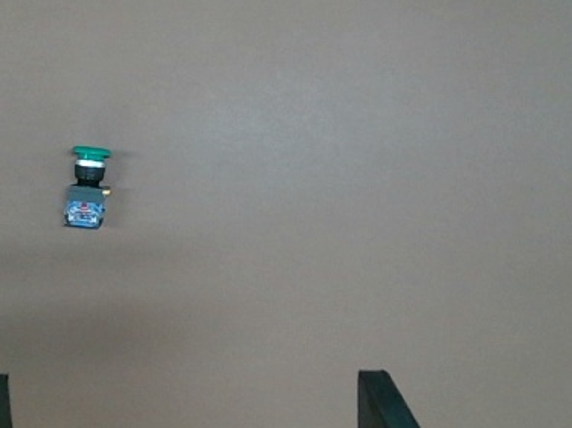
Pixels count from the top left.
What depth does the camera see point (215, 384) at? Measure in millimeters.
613
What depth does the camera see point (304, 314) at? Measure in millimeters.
623
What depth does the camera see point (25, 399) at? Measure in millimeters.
582
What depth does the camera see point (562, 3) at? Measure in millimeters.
647
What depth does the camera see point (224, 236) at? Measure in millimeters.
604
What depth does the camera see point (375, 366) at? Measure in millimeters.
639
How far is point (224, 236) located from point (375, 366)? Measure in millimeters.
208
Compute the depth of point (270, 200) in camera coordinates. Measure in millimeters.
609
